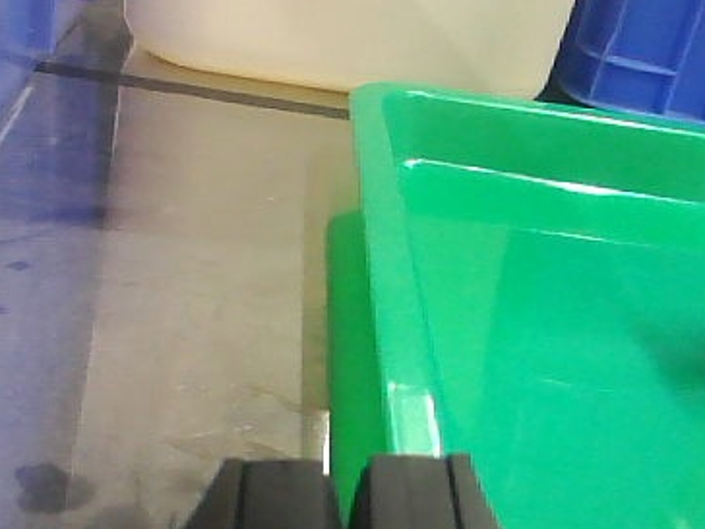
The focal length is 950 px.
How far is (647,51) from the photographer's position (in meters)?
0.506

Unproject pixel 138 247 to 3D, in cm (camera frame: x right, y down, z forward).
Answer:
(-6.9, -0.6, 30.6)

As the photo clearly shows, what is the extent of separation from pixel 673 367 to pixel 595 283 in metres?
0.052

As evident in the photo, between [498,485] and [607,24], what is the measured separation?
0.343 meters

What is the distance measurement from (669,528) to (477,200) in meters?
0.185

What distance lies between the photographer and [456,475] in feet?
0.338

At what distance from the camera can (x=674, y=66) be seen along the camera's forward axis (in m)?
0.509

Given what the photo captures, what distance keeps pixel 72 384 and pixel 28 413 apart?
1.6 centimetres

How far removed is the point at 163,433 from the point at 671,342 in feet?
0.564

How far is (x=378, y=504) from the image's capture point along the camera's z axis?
96 millimetres

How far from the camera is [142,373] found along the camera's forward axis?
24.7 cm

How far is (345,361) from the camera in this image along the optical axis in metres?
0.259

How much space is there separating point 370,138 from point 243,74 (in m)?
0.149

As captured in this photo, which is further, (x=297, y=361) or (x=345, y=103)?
(x=345, y=103)

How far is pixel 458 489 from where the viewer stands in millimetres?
100

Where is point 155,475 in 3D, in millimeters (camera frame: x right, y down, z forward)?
(-44, 47, 213)

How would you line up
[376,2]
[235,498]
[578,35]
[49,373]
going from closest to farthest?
1. [235,498]
2. [49,373]
3. [376,2]
4. [578,35]

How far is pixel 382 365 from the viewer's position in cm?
21.5

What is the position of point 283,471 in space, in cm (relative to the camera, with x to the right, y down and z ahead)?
(-0.7, 2.2, 10.3)

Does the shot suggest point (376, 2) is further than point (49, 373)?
Yes

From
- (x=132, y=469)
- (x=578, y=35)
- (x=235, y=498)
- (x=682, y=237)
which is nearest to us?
(x=235, y=498)

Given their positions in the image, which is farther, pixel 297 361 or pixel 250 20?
pixel 250 20

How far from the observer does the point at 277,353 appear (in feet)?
0.868
